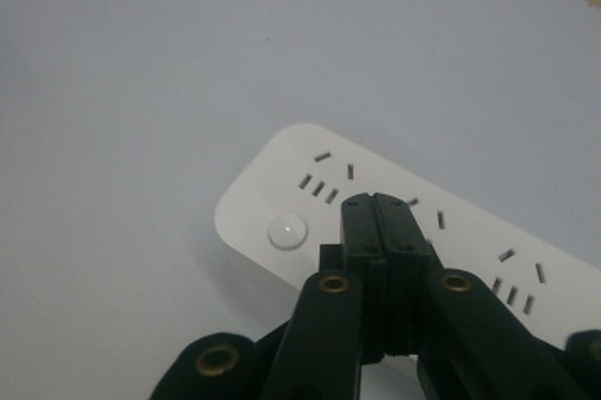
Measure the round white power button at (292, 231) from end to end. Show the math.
Real size ≈ 1.4 cm
Edges: (268, 231), (307, 231)
Apparent size = 307 - 268 = 39 px
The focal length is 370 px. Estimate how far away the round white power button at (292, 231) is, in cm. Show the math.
Distance from the camera = focal length · real size / apparent size = 370 · 1.4 / 39 = 13.3 cm
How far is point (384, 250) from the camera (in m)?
0.08
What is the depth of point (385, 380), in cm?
14.1
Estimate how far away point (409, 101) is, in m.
0.22
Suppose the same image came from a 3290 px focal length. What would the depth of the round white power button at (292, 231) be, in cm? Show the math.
Distance from the camera = focal length · real size / apparent size = 3290 · 1.4 / 39 = 118.1 cm
